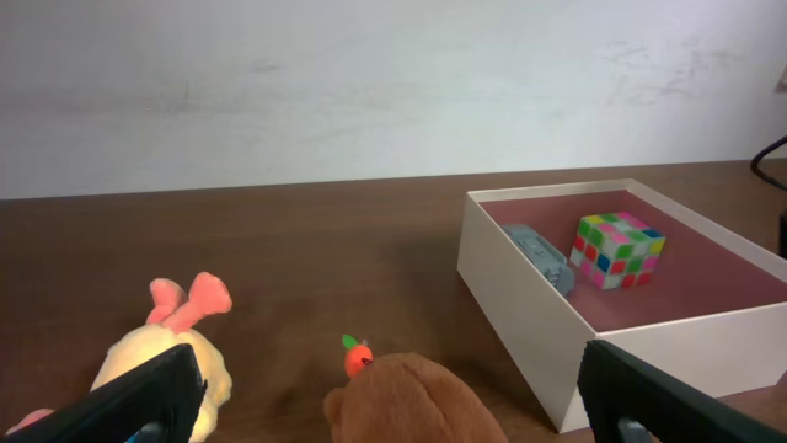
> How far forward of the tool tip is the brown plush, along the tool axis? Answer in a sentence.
Only counting the approach direction, the brown plush is forward of the fingertip plane by 61 millimetres.
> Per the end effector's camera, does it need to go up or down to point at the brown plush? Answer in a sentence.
Seen from the hand camera, aiming at the brown plush calls for a shift down.
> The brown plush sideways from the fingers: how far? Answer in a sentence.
The lateral offset of the brown plush from the gripper fingertips is 6 millimetres to the right.
